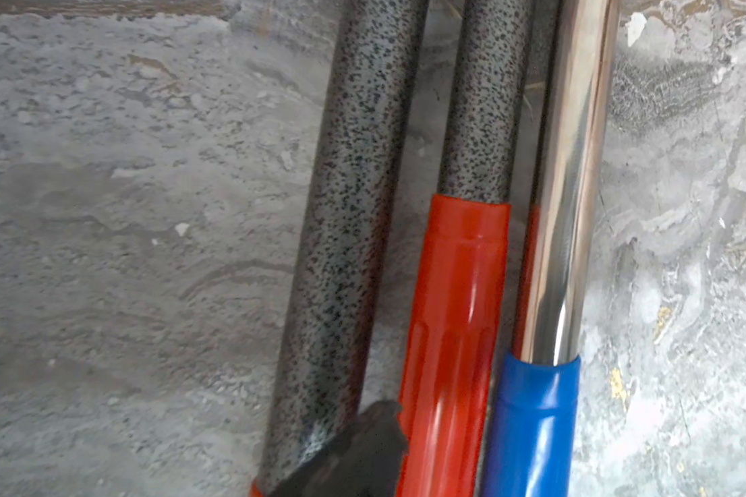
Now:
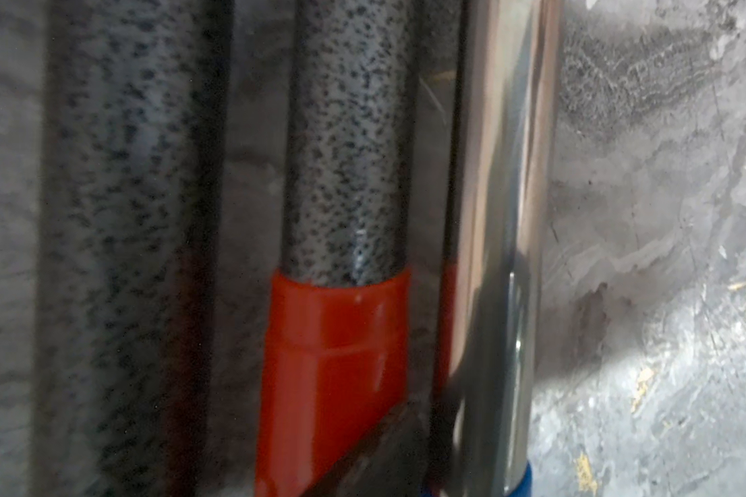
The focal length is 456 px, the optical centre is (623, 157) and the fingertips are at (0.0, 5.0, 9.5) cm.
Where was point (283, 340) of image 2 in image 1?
[438, 232]
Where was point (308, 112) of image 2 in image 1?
[468, 94]
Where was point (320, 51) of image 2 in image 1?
[478, 59]
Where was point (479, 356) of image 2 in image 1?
[555, 262]
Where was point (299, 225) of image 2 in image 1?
[456, 161]
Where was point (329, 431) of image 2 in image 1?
[460, 293]
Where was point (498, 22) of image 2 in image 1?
[577, 47]
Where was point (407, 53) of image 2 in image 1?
[522, 64]
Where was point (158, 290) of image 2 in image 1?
[375, 193]
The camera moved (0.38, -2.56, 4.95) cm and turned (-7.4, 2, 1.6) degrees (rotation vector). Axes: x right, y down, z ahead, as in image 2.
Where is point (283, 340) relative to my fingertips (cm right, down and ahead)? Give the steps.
Same point in image 1: (438, 232)
Lens distortion: small
Corrected for the turn = (438, 232) rotated by (7.4, -2, -1.6) degrees = (423, 178)
Shift in y = 178 - 340 = -162 px
Pixels from centre = 178 - 157 = 21 px
Depth = (focal length * move down - pixels from centre * move ahead) / shift = (456 * (-2.56) - 21 * 4.95) / (-162) = (-1167.36 - 103.95) / (-162) = -1271.31 / (-162) = 7.8 cm
Right of the camera: about -5.9 cm
Down from the camera: about 2.9 cm
From the fingertips = (right, down, depth) - fingertips = (-5.9, 2.9, 7.8) - (0.0, 5.0, 9.5) = (-5.9, -2.1, -1.7) cm
Would the fingertips close on that exact spot? no
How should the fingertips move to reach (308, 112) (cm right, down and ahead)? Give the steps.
Same point in image 1: (468, 94)
Lens distortion: small
Corrected for the turn = (468, 94) rotated by (7.4, -2, -1.6) degrees = (443, 36)
Shift in x = 443 - 308 = 135 px
Pixels from centre = 443 - 623 = -180 px
Depth = (focal length * move right - pixels from centre * move ahead) / shift = (456 * 0.38 - (-180) * 4.95) / 135 = (173.28 - (-891)) / 135 = 1064.28 / 135 = 7.9 cm
Right of the camera = (x - centre x) * depth / focal length = (308 - 623) * 7.9 / 456 = -5.5 cm
Down from the camera = (y - centre y) * depth / focal length = (112 - 157) * 7.9 / 456 = -0.8 cm
From the fingertips = (right, down, depth) - fingertips = (-5.5, -0.8, 7.9) - (0.0, 5.0, 9.5) = (-5.5, -5.8, -1.6) cm
Would the fingertips close on that exact spot? no
